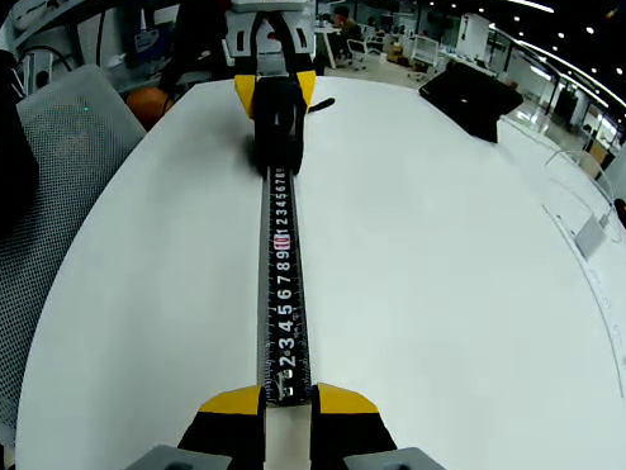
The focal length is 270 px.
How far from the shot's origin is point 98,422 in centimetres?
8.9

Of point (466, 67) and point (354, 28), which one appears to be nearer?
point (466, 67)

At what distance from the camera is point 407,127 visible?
37.3 cm

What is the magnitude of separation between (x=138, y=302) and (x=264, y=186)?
143 mm

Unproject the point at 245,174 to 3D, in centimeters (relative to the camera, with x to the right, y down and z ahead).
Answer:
(-6.5, -6.0, 25.1)

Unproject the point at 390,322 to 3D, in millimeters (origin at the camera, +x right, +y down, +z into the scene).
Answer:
(50, 54, 159)

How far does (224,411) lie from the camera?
0.07m

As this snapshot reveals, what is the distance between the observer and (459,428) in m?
0.11

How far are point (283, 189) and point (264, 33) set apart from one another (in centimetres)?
18.7

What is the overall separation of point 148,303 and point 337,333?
4.88 inches

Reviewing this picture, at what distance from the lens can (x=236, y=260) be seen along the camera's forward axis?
0.18m

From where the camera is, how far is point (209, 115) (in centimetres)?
35.8

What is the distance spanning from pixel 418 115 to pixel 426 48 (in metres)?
4.38

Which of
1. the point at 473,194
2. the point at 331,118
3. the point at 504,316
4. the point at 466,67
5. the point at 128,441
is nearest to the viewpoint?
the point at 128,441

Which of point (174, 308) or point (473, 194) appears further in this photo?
point (473, 194)

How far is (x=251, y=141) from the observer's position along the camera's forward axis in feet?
0.98

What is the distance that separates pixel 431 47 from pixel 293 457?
4.87 metres

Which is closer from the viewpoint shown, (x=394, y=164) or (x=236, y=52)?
(x=236, y=52)

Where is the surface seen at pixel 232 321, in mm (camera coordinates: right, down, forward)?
(-48, 52, 150)

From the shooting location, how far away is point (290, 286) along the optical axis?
0.16 metres

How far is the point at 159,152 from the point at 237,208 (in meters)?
0.16

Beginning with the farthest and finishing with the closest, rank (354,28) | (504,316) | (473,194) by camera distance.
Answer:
1. (354,28)
2. (473,194)
3. (504,316)

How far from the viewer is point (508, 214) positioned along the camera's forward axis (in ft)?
0.84
